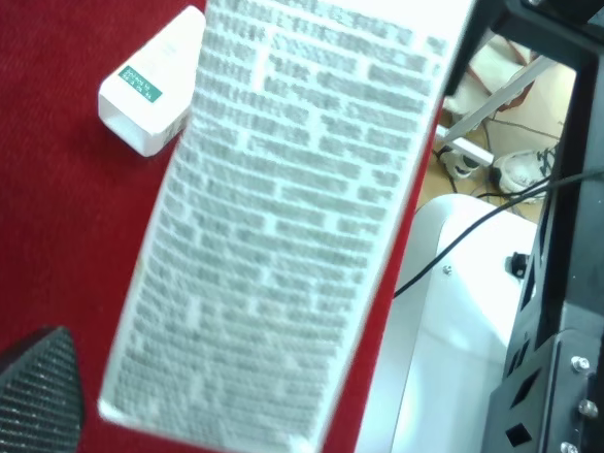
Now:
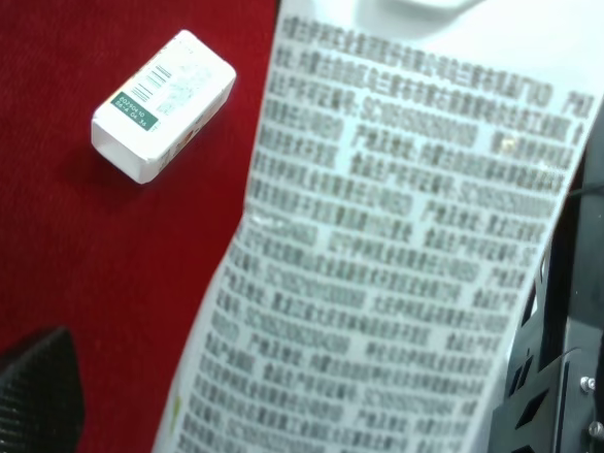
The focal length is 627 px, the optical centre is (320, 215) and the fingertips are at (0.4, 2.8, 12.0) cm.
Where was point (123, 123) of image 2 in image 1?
[128, 95]
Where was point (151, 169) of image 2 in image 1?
[155, 142]
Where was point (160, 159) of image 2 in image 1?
[164, 132]
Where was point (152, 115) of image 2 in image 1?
[156, 88]
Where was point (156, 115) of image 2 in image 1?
[160, 88]
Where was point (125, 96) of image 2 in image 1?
[131, 69]
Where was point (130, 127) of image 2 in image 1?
[135, 99]
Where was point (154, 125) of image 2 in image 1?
[158, 98]
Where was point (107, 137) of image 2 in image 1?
[113, 109]
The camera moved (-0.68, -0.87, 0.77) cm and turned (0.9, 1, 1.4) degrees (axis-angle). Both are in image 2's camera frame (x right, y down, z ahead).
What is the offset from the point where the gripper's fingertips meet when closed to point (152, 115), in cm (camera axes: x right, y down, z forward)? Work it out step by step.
Match in image 1: (156, 88)
Lens distortion: small
Corrected for the turn = (156, 88) rotated by (-0.9, -1, -1.4) degrees = (142, 102)
Parallax in y = 102 − 115 = -13 px
Pixels from centre = 102 − 215 = -113 px
Depth = (focal length × move down − pixels from centre × move ahead) ÷ parallax = (627 × (-0.87) − (-113) × 0.77) ÷ (-13) = (-545.49 − (-87.01)) ÷ (-13) = -458.48 ÷ (-13) = 35.3 cm
Right of the camera = (x − centre x) × depth ÷ focal length = (152 − 320) × 35.3 ÷ 627 = -9.5 cm
Down from the camera = (y − centre y) × depth ÷ focal length = (115 − 215) × 35.3 ÷ 627 = -5.6 cm
From the fingertips = (right, down, depth) − fingertips = (-9.5, -5.6, 35.3) − (0.4, 2.8, 12.0) = (-9.9, -8.4, 23.3) cm
Between the fingers? no
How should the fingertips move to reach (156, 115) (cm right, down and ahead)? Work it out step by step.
Match in image 1: (160, 88)
Lens distortion: small
Corrected for the turn = (160, 88) rotated by (-0.9, -1, -1.4) degrees = (146, 102)
Parallax in y = 102 − 115 = -13 px
Pixels from centre = 102 − 215 = -113 px
Depth = (focal length × move down − pixels from centre × move ahead) ÷ parallax = (627 × (-0.87) − (-113) × 0.77) ÷ (-13) = (-545.49 − (-87.01)) ÷ (-13) = -458.48 ÷ (-13) = 35.3 cm
Right of the camera = (x − centre x) × depth ÷ focal length = (156 − 320) × 35.3 ÷ 627 = -9.2 cm
Down from the camera = (y − centre y) × depth ÷ focal length = (115 − 215) × 35.3 ÷ 627 = -5.6 cm
From the fingertips = (right, down, depth) − fingertips = (-9.2, -5.6, 35.3) − (0.4, 2.8, 12.0) = (-9.6, -8.4, 23.3) cm
Between the fingers? no
